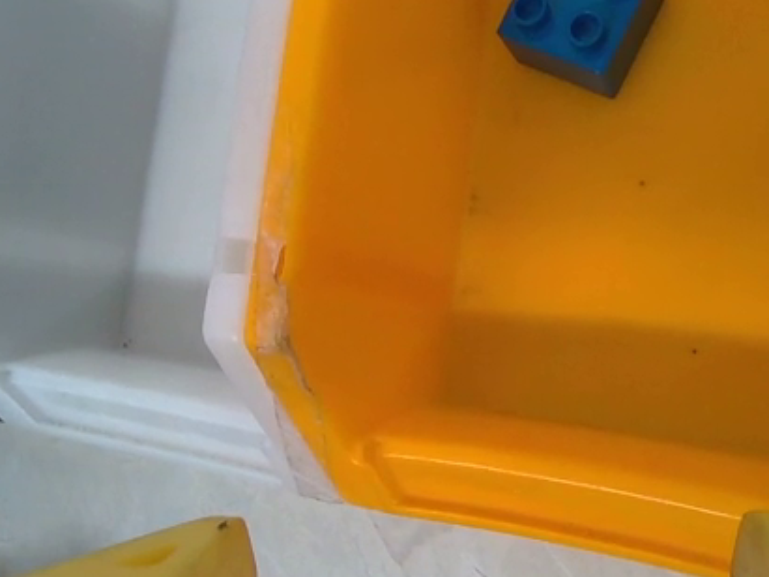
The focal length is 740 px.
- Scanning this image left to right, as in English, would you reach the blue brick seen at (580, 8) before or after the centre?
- after
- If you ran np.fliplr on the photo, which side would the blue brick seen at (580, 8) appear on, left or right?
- left
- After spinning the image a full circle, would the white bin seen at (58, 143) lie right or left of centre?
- left
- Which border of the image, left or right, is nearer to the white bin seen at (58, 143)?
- left
